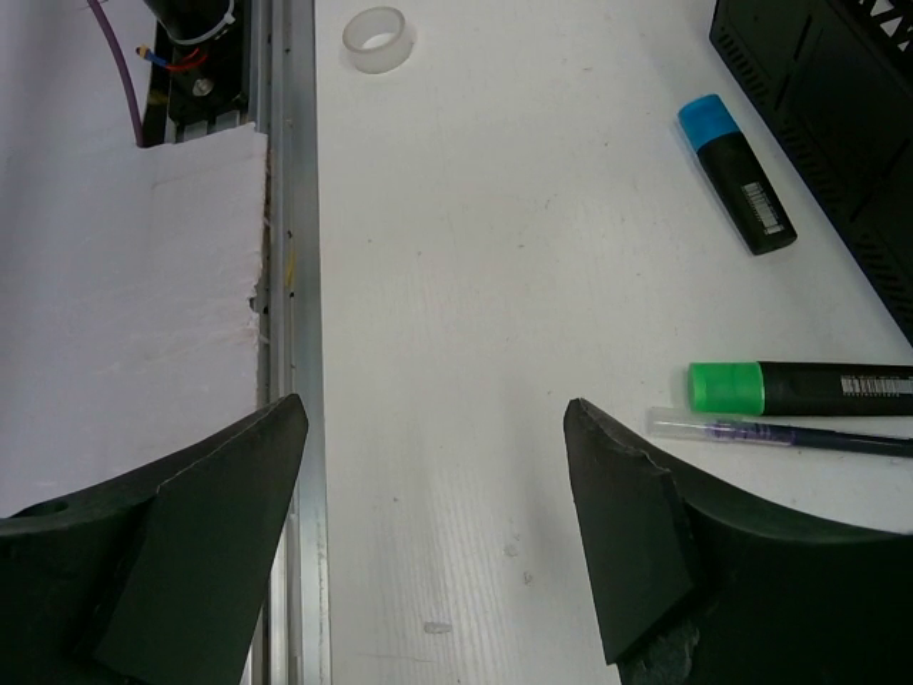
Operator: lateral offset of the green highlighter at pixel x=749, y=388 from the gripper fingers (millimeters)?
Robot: right: 148 millimeters
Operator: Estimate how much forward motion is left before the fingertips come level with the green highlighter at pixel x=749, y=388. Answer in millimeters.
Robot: 76 millimeters
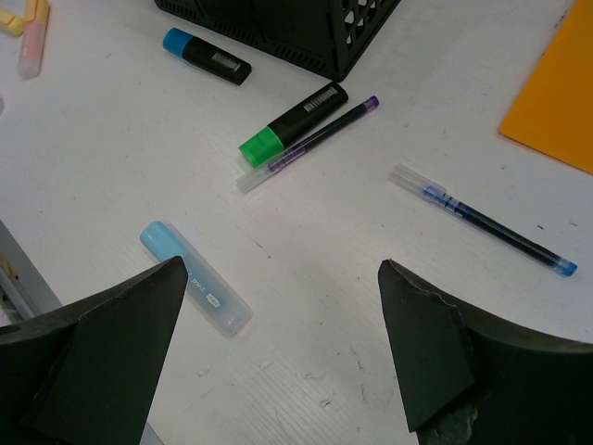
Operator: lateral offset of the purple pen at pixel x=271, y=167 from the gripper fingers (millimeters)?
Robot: left: 17 millimeters
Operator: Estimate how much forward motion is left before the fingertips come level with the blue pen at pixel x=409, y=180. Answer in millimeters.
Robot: 131 millimeters
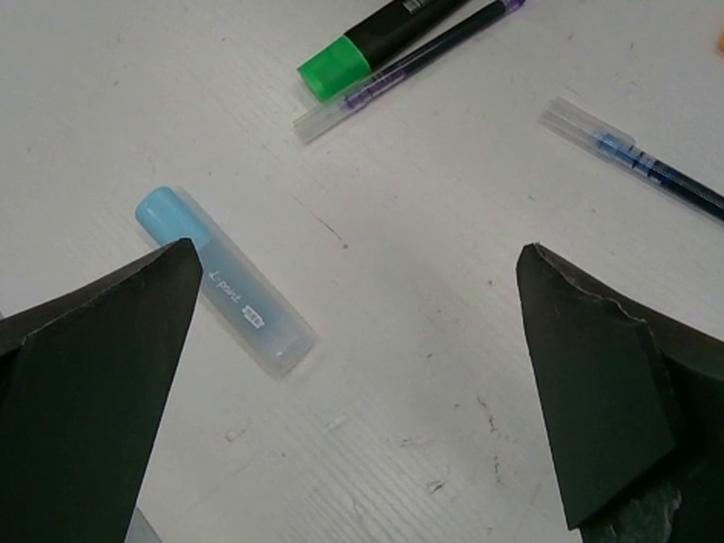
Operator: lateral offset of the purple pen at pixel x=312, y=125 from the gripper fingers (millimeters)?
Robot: left: 33 millimeters
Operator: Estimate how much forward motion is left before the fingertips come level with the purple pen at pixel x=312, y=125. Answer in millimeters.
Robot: 152 millimeters
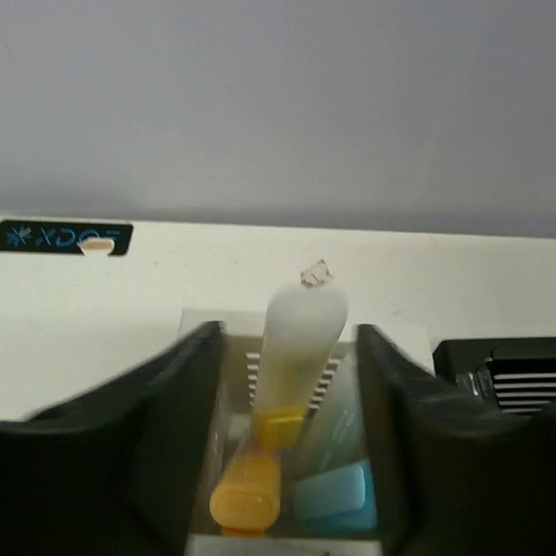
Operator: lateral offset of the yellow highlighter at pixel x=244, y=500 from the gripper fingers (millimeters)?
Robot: left: 13 millimeters
